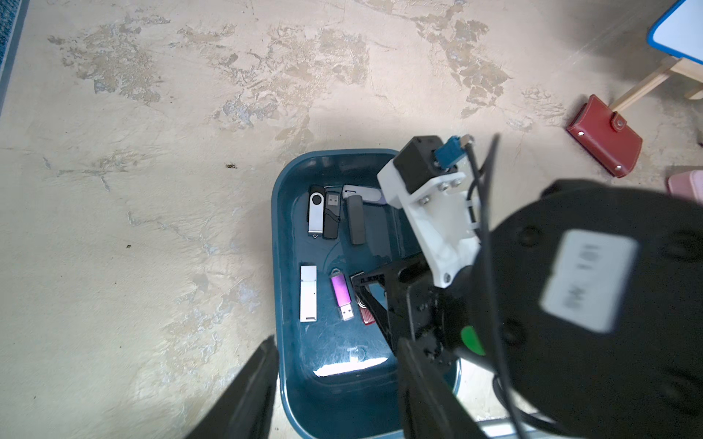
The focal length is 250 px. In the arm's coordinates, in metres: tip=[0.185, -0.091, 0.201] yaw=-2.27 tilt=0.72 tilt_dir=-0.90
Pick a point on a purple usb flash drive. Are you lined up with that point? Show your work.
Purple usb flash drive: at (338, 276)
Spot straight below the gripper: (313, 303)
Offset right in the image: about 0.027 m
Offset up in the image: about 0.027 m
Image right, in the arm's axes = (cos(yaw), sin(yaw)) = (cos(-2.27), sin(-2.27)) = (-0.644, -0.765)
Image up, in the arm's axes = (-sin(yaw), cos(yaw)) = (0.765, -0.644)
Move = offset right * image right + offset up * image up = 0.027 * (-0.644, -0.765) + 0.027 * (0.765, -0.644) = (0.003, -0.038) m
New position = tip + move = (0.185, -0.091) + (0.003, -0.038) = (0.188, -0.129) m
Distance to move = sqrt(0.003^2 + (-0.038)^2) = 0.038 m
Lined up (within 0.02 m)? 0.038 >= 0.02, so no
